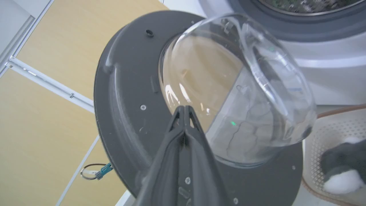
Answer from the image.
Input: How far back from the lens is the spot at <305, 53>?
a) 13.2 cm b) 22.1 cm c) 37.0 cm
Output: c
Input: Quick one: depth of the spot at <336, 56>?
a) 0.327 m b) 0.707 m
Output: a
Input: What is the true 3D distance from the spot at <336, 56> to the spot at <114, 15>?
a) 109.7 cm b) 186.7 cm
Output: a
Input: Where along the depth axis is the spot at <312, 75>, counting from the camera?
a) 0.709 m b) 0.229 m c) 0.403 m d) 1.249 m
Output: c
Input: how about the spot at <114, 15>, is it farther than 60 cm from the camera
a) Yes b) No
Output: a
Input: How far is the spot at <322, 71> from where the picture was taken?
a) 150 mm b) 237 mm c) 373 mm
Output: c
